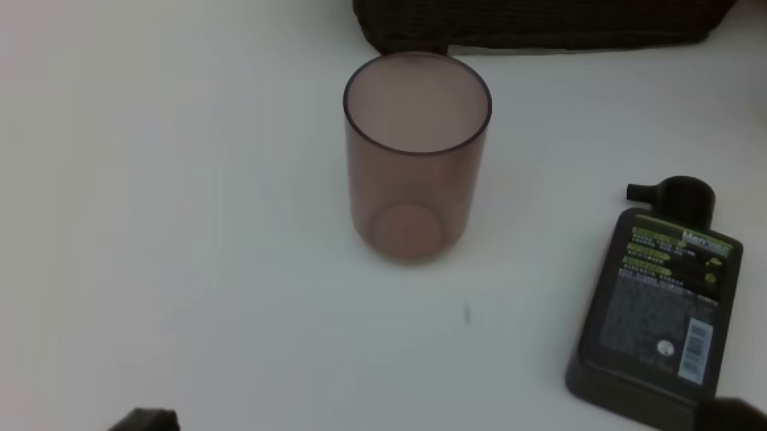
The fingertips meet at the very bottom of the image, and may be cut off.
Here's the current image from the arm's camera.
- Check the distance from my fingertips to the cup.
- 305 mm
